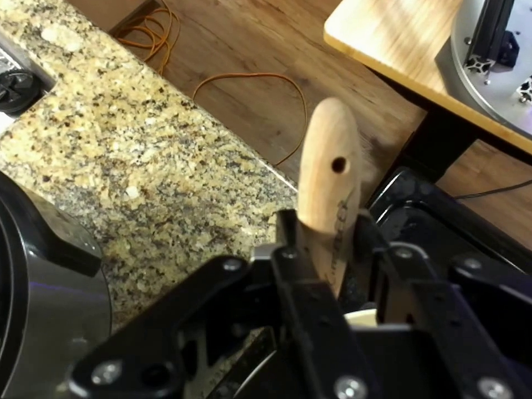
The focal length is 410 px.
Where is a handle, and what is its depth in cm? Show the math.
Pixel: (331, 144)
Edge pixels: (298, 195), (359, 197)
Apparent size = √((359 - 298)² + (197 - 195)²) = 61 px
Actual size ≈ 2.2 cm
Depth = focal length · actual size / apparent size = 410 · 2.2 / 61 = 14.8 cm
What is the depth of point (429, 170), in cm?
67.5
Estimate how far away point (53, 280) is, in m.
0.290
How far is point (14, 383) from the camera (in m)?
0.240
